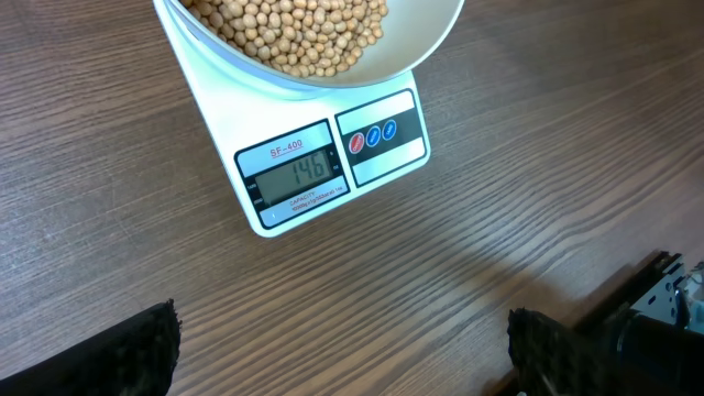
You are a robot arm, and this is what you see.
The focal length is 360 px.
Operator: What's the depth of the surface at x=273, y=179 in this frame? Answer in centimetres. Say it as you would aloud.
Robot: Twenty-three centimetres.
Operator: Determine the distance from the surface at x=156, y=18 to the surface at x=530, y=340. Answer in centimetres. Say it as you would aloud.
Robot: Twenty-six centimetres.
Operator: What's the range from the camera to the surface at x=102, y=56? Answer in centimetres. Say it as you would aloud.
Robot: Twenty-one centimetres.
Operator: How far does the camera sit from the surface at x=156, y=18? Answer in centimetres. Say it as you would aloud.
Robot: Twenty-two centimetres.
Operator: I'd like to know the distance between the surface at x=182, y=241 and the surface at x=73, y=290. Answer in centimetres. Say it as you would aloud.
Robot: Six centimetres.
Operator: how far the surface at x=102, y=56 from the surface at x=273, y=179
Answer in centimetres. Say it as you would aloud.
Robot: Twelve centimetres.
